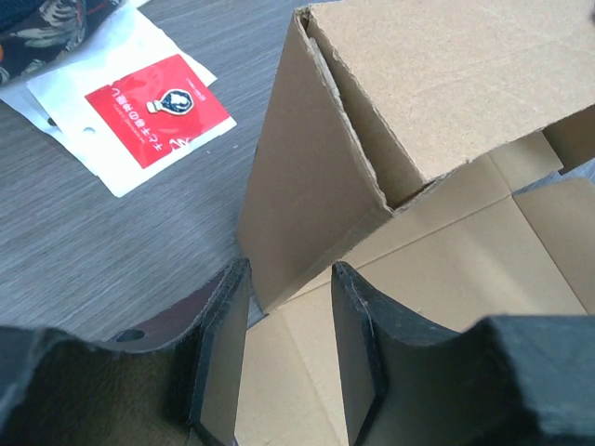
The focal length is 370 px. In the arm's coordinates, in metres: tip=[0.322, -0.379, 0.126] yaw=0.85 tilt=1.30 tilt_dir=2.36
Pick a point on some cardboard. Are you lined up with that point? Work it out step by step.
Cardboard: pixel (412, 92)
Where the gripper would land if lowered straight down: (253, 314)
Error right in the picture ≈ 0.014 m
Error up in the picture ≈ 0.027 m
Picture right, in the arm's axes = (cos(yaw), sin(yaw)) = (cos(0.85), sin(0.85)) = (0.660, 0.751)
Picture up, in the arm's axes = (-sin(yaw), cos(yaw)) = (-0.751, 0.660)
Move = error right * picture right + error up * picture up = 0.014 * (0.660, 0.751) + 0.027 * (-0.751, 0.660) = (-0.011, 0.028) m
New position = tip + move = (0.322, -0.379) + (-0.011, 0.028) = (0.311, -0.351) m
Distance to move = sqrt((-0.011)^2 + 0.028^2) = 0.030 m
Lined up (within 0.02 m)? 0.030 >= 0.02, so no
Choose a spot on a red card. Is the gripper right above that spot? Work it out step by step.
Red card: pixel (160, 107)
Where the gripper would land if lowered straight down: (253, 314)
Error right in the picture ≈ -0.078 m
Error up in the picture ≈ 0.145 m
Picture right, in the arm's axes = (cos(yaw), sin(yaw)) = (cos(0.85), sin(0.85)) = (0.660, 0.751)
Picture up, in the arm's axes = (-sin(yaw), cos(yaw)) = (-0.751, 0.660)
Move = error right * picture right + error up * picture up = -0.078 * (0.660, 0.751) + 0.145 * (-0.751, 0.660) = (-0.160, 0.037) m
New position = tip + move = (0.322, -0.379) + (-0.160, 0.037) = (0.162, -0.342) m
Distance to move = sqrt((-0.160)^2 + 0.037^2) = 0.164 m
Lined up (within 0.02 m)? 0.164 >= 0.02, so no
